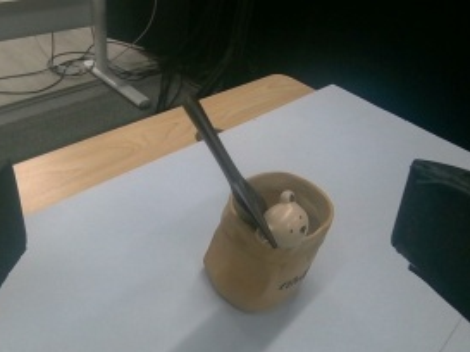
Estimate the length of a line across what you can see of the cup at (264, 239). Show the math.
Physical size: about 6.9 cm
Edge pixels: (221, 218), (310, 263)
Size in the image = sqrt((310 - 221)^2 + (263 - 218)^2) = 100 px
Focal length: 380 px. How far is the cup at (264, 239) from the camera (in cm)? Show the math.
Depth = focal length * physical size / size in the image = 380 * 6.9 / 100 = 26.2 cm
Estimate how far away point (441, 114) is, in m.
0.96
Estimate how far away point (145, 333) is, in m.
0.26
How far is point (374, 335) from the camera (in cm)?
28.2
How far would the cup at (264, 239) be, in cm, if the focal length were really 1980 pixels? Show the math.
Depth = focal length * physical size / size in the image = 1980 * 6.9 / 100 = 136.6 cm
